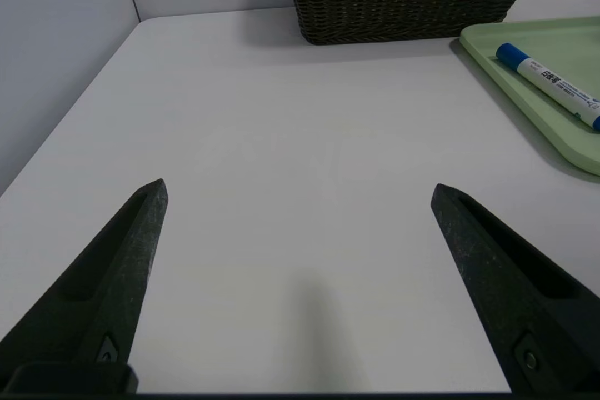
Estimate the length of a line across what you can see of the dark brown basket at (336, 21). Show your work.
Real span ≈ 21.8 cm
Edges: (299, 22), (488, 22)
Span in the image = 488 − 299 = 189 px
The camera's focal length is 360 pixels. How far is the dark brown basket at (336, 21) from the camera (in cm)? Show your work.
Depth = focal length × real span / span in the image = 360 × 21.8 / 189 = 41.5 cm
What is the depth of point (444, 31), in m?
0.418
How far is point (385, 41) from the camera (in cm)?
42.8
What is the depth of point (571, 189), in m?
0.236
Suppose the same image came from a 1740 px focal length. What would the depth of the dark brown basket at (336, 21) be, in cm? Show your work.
Depth = focal length × real span / span in the image = 1740 × 21.8 / 189 = 200.7 cm
